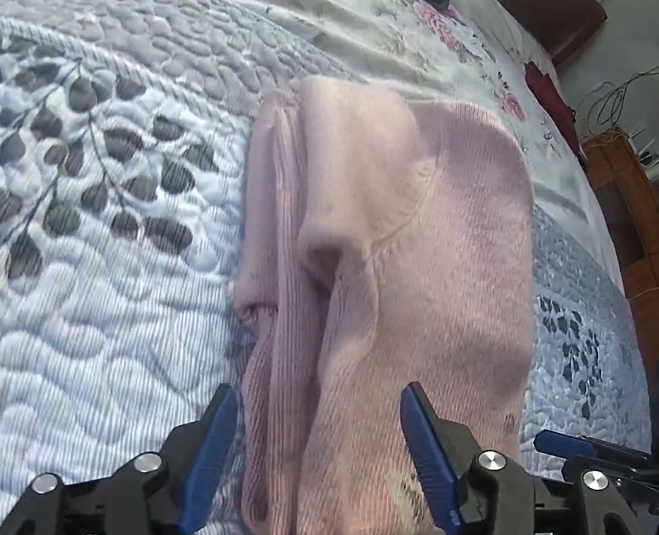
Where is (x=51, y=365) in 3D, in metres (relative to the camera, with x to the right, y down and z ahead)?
(-0.109, 0.036, 0.111)

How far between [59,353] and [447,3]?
1.00m

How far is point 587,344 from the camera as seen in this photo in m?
0.45

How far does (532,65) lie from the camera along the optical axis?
1074 mm

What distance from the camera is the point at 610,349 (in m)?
0.52

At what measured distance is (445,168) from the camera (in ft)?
0.77

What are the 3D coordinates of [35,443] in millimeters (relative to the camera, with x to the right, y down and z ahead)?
(-108, 62, 92)

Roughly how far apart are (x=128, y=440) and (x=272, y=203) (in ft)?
0.46

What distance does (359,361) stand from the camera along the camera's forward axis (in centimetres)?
14.9

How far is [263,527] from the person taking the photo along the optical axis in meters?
0.13

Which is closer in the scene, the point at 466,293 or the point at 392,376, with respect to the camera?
the point at 392,376

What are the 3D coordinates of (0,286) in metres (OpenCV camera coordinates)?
(-0.135, 0.005, 0.107)

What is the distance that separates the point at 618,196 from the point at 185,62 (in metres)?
2.27

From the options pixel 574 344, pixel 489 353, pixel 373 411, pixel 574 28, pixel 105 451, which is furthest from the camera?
pixel 574 28

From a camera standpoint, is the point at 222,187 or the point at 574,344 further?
the point at 574,344

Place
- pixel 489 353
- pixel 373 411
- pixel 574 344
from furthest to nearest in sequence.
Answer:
pixel 574 344, pixel 489 353, pixel 373 411

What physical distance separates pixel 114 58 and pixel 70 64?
0.103 feet

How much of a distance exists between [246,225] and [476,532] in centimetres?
18.5

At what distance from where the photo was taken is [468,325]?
185 mm

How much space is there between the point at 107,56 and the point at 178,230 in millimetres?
136

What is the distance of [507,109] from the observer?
688 millimetres

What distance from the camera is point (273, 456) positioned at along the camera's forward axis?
13.7cm

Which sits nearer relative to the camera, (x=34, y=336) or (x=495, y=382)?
(x=34, y=336)
